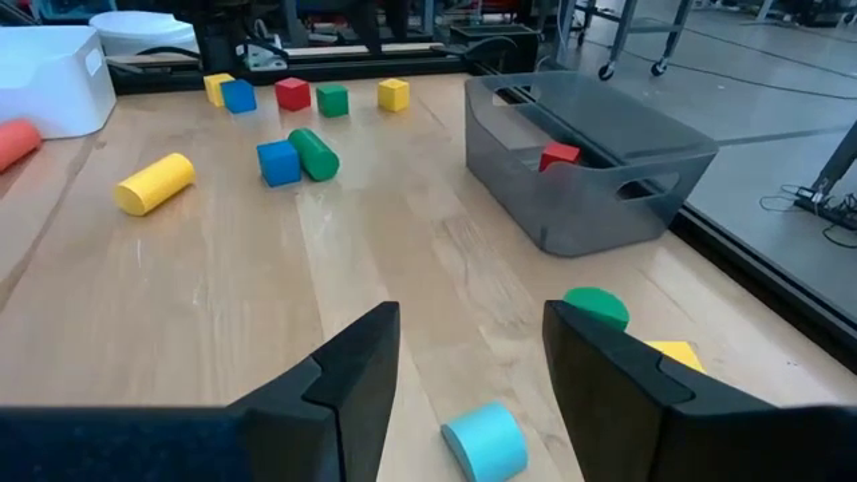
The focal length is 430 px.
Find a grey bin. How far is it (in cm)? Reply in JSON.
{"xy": [593, 206], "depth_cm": 30.8}
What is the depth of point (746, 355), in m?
0.27
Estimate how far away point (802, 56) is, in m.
4.07
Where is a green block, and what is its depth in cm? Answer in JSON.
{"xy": [331, 94], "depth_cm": 52.2}
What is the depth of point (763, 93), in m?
3.40
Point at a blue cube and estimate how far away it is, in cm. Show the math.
Position in the image: (277, 154)
Edge pixels: (275, 143), (283, 183)
Size in pixels = √((283 - 275)² + (183 - 143)²) = 41 px
True size ≈ 3.7 cm
Distance = focal length × true size / size in pixels = 430 × 3.7 / 41 = 38.8 cm
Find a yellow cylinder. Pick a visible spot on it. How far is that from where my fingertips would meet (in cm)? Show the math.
Where the fingertips would meet: at (472, 317), depth ≈ 10.9 cm
Yellow cylinder: at (165, 178), depth ≈ 36.2 cm
Ahead = object depth - fingertip depth = 36.2 - 10.9 = 25.3 cm
Right of the fingertips ≈ -23.4 cm
Down from the fingertips ≈ -7.3 cm
Total distance = √(ahead² + right² + down²) = √(25.3² + (-23.4)² + (-7.3)²) = 35.2 cm
